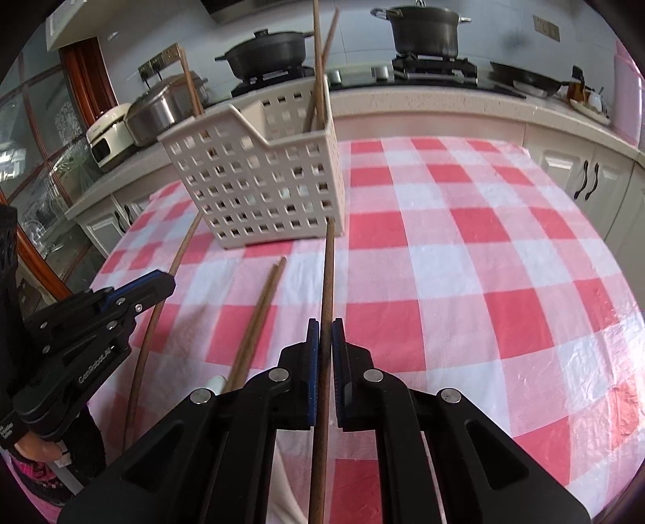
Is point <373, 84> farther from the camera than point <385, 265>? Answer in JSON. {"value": true}
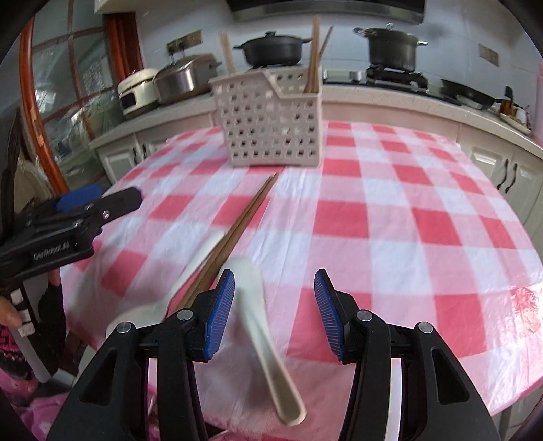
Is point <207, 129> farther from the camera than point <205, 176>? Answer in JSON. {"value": true}
